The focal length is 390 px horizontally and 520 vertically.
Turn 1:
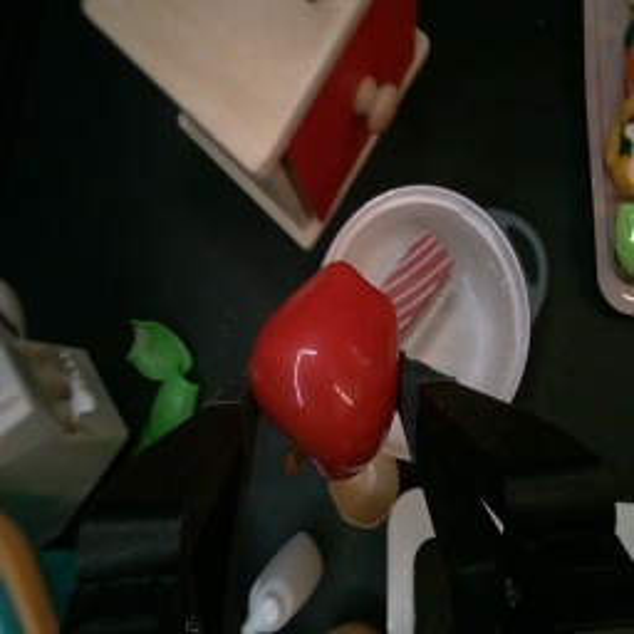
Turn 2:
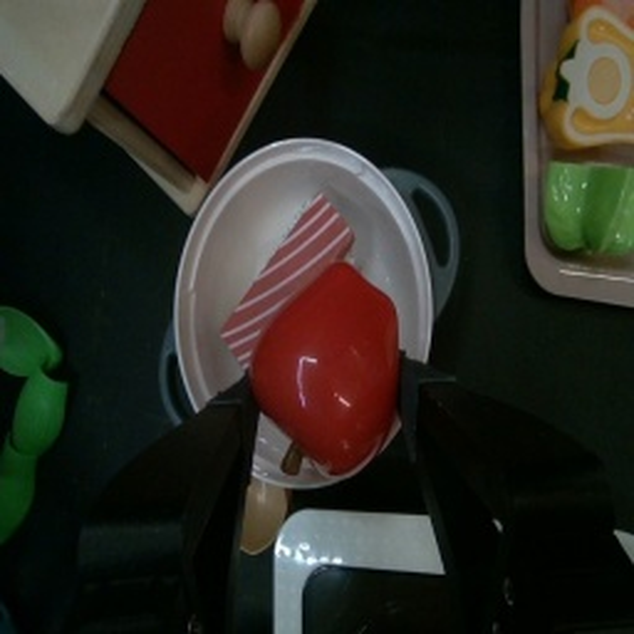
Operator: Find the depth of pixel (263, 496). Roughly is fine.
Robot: ~223 mm
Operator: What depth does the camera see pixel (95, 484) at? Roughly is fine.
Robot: ~267 mm
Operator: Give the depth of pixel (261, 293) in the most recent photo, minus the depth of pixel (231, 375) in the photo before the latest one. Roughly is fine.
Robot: -117 mm
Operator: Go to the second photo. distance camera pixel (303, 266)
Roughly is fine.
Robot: ~205 mm
